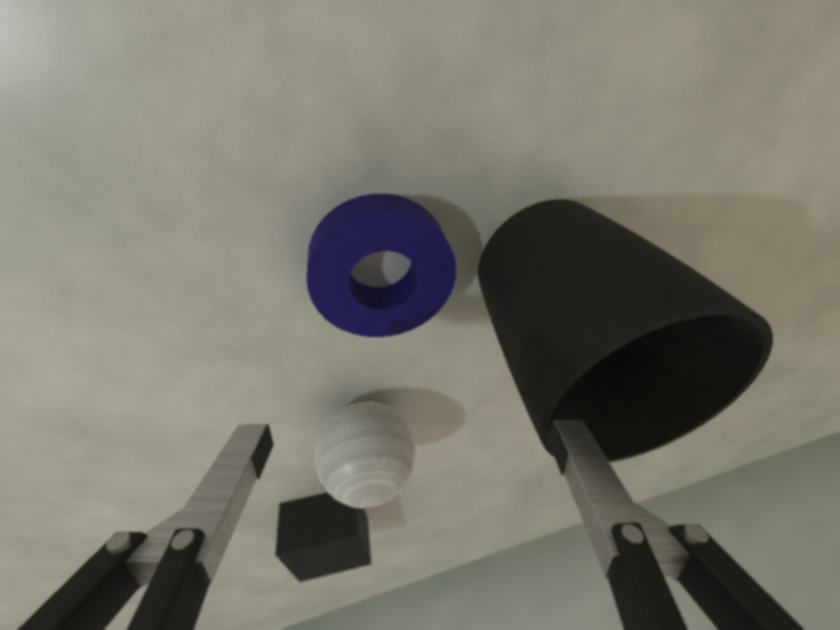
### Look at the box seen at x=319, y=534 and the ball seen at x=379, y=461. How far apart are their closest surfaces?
2.6 in

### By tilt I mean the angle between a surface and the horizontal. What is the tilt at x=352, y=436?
78 deg

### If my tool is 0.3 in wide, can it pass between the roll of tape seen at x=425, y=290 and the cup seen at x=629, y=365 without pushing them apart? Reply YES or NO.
YES

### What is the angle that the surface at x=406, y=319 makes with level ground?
0 deg

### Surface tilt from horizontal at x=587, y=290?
88 deg

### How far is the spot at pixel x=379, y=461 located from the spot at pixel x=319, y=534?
5.2 in

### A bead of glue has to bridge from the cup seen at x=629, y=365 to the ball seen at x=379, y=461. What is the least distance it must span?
3.2 in

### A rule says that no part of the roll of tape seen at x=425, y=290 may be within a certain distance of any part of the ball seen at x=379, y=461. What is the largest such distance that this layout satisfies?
2.2 in

